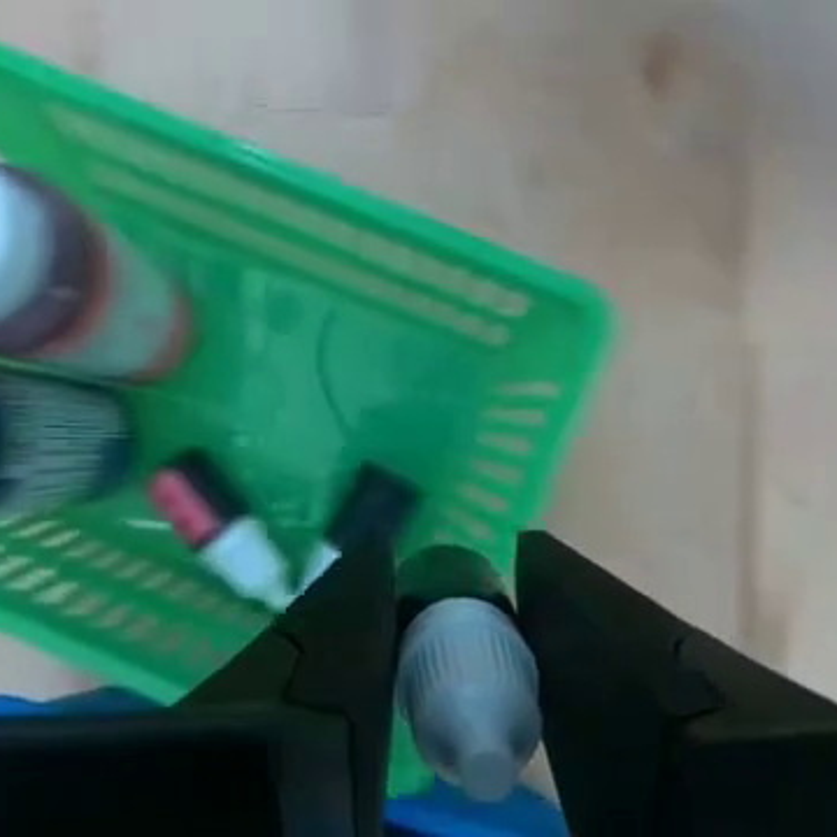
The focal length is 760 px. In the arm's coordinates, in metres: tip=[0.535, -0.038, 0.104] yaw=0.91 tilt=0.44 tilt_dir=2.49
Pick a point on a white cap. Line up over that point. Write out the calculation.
White cap: at (468, 675)
Spot straight below the gripper: (455, 557)
Gap right in the image ≈ -0.001 m
Gap up in the image ≈ -0.011 m
Image right, in the arm's axes = (cos(yaw), sin(yaw)) = (cos(0.91), sin(0.91)) = (0.614, 0.790)
Image up, in the arm's axes = (-sin(yaw), cos(yaw)) = (-0.790, 0.614)
Move = gap right * image right + gap up * image up = -0.001 * (0.614, 0.790) + (-0.011) * (-0.790, 0.614) = (0.008, -0.008) m
Goal = tip + move = (0.535, -0.038) + (0.008, -0.008) = (0.543, -0.046) m
Length of the move = sqrt(0.008^2 + (-0.008)^2) = 0.011 m
Lined up before the move (within 0.02 m)? 0.011 < 0.02, so yes
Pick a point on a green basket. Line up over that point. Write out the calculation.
Green basket: at (403, 347)
Spot straight below the gripper: (455, 557)
Gap right in the image ≈ -0.005 m
Gap up in the image ≈ 0.049 m
Image right, in the arm's axes = (cos(yaw), sin(yaw)) = (cos(0.91), sin(0.91)) = (0.614, 0.790)
Image up, in the arm's axes = (-sin(yaw), cos(yaw)) = (-0.790, 0.614)
Move = gap right * image right + gap up * image up = -0.005 * (0.614, 0.790) + 0.049 * (-0.790, 0.614) = (-0.042, 0.026) m
Goal = tip + move = (0.535, -0.038) + (-0.042, 0.026) = (0.493, -0.012) m
Length of the move = sqrt((-0.042)^2 + 0.026^2) = 0.049 m
Lined up before the move (within 0.02 m)? 0.049 >= 0.02, so no
